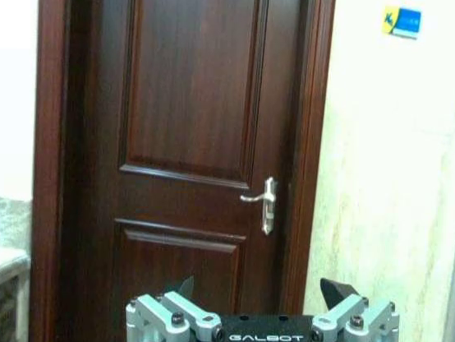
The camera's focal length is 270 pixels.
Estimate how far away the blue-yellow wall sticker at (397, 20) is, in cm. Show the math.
Physical span ≈ 11.5 cm
Edge pixels: (382, 18), (419, 25)
Span in pixels = √((419 − 382)² + (25 − 18)²) = 38 px
Distance = focal length × physical span ÷ span in pixels = 270 × 11.5 ÷ 38 = 81.7 cm
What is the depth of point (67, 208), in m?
0.793
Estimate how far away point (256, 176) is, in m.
0.889
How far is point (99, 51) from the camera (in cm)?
83.1
